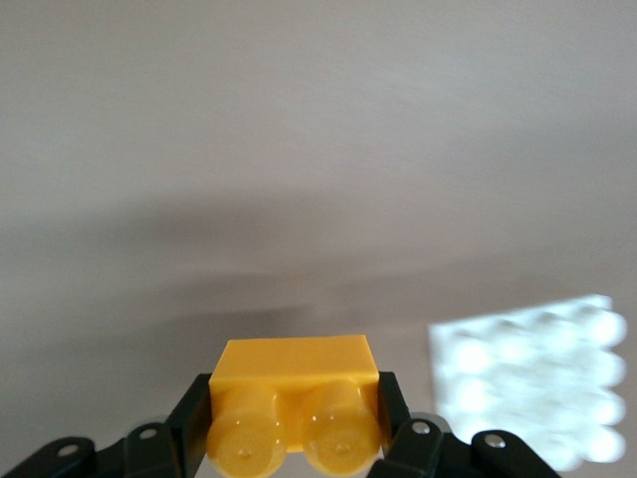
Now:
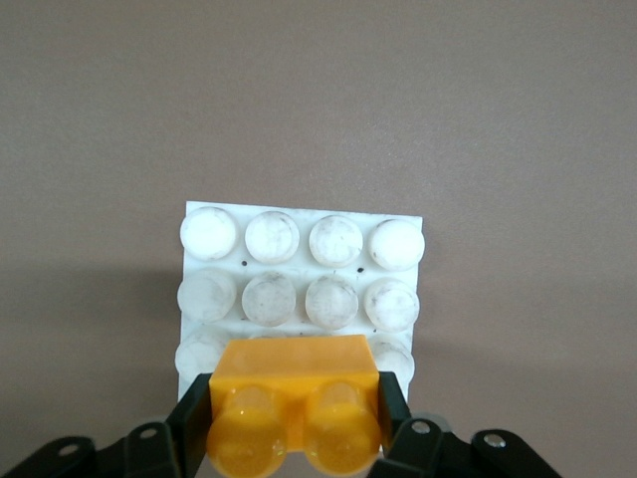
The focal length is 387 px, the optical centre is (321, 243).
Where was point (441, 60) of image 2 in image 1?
[614, 178]
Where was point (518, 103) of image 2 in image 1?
out of view
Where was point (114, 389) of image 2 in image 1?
hidden
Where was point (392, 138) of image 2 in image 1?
[581, 246]
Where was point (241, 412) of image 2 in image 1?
moved
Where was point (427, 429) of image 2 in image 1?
on the gripper
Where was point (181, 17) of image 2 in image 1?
[414, 194]
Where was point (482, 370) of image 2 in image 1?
out of view
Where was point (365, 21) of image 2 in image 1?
[554, 162]
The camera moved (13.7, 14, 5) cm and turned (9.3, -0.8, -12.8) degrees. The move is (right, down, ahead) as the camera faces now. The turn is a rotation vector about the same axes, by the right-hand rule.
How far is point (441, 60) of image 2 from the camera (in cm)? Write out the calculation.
Match in image 1: (614, 178)
Lens distortion: small
Without the rotation = (614, 178) rotated by (-9.3, 0.8, 12.8) degrees = (623, 308)
Parallax in y = 308 - 60 = 248 px
Pixels from centre = 308 - 243 = 65 px
Depth = (focal length · move down - pixels from centre · move ahead) / parallax = (387 · 14 - 65 · 5) / 248 = (5418 - 325) / 248 = 5093 / 248 = 20.5 cm
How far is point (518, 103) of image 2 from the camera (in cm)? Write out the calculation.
Match in image 1: out of view, so can't triangulate
Estimated depth ≈ 20.8 cm
